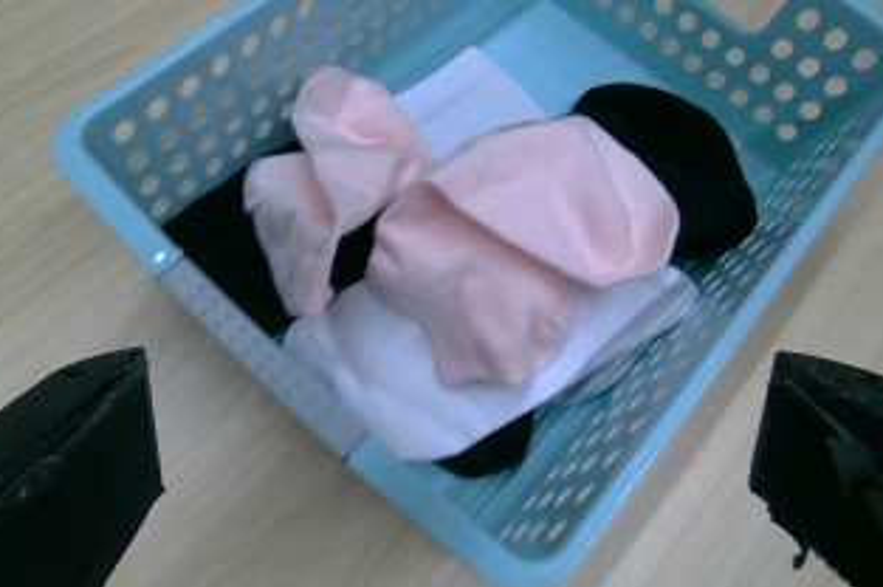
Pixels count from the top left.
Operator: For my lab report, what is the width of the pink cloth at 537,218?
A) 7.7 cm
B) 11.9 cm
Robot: A) 7.7 cm
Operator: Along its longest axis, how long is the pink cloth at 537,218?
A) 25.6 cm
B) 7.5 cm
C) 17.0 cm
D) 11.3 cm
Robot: D) 11.3 cm
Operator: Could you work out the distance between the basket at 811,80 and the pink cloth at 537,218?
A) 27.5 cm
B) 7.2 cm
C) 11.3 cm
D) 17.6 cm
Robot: D) 17.6 cm
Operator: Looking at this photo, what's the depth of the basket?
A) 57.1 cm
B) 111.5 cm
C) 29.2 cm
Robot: C) 29.2 cm
